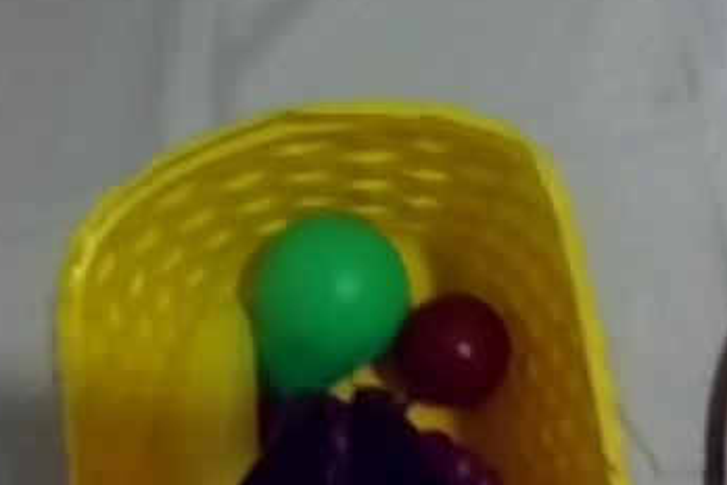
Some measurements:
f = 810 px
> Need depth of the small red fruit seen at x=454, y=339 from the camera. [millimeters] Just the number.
334
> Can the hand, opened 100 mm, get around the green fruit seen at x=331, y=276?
Yes
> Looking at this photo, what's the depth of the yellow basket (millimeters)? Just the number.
332
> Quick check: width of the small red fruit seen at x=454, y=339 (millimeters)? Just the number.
49
